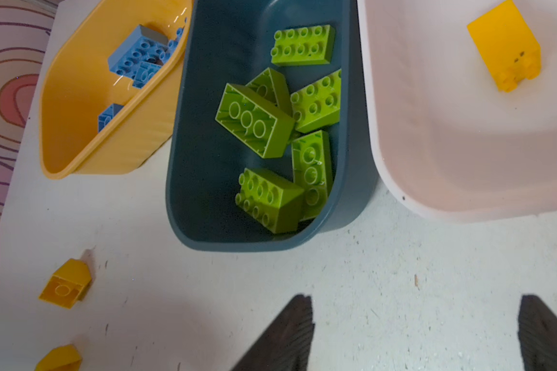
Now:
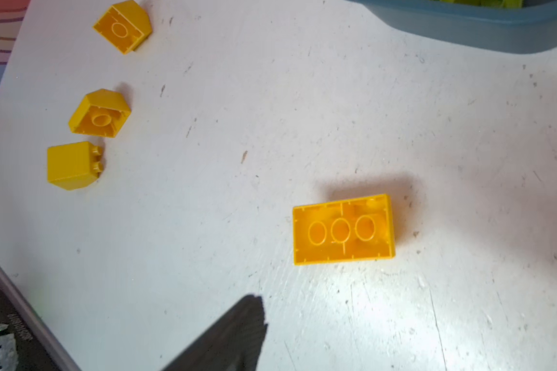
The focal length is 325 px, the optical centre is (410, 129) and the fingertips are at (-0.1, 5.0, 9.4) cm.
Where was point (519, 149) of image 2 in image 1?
[359, 294]
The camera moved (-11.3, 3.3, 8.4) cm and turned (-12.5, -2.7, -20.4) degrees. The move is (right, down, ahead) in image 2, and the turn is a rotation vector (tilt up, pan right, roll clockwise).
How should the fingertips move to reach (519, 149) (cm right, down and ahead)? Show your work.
Match in image 1: (359, 294)
Lens distortion: small
With the camera's turn undone = (359, 294) rotated by (12.5, 2.7, 20.4) degrees = (340, 190)
Shift in x = 340 - 519 = -179 px
Pixels from centre = 340 - 410 = -70 px
Depth = (focal length · move right - pixels from centre · move ahead) / shift = (325 · (-11.3) - (-70) · 8.4) / (-179) = (-3672.5 - (-588)) / (-179) = -3084.5 / (-179) = 17.2 cm
Right of the camera = (x - centre x) · depth / focal length = (519 - 410) · 17.2 / 325 = 5.8 cm
Down from the camera = (y - centre y) · depth / focal length = (149 - 129) · 17.2 / 325 = 1.1 cm
Offset = (right, down, depth) - fingertips = (5.8, 1.1, 17.2) - (-0.1, 5.0, 9.4) = (5.9, -3.9, 7.8) cm
Would the fingertips close on that exact spot? no
